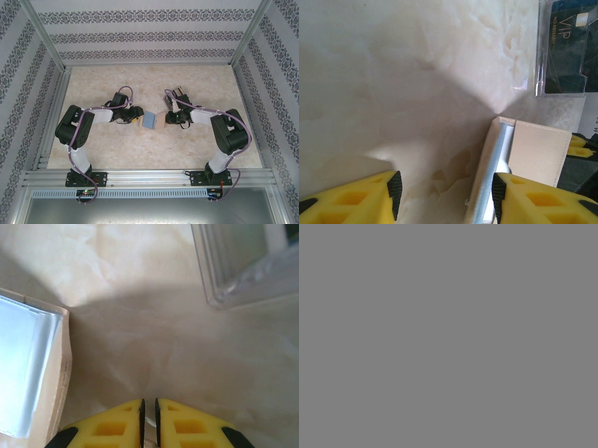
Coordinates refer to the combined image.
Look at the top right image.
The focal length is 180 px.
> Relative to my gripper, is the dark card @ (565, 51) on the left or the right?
right
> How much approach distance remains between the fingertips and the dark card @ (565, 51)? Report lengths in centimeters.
12.6
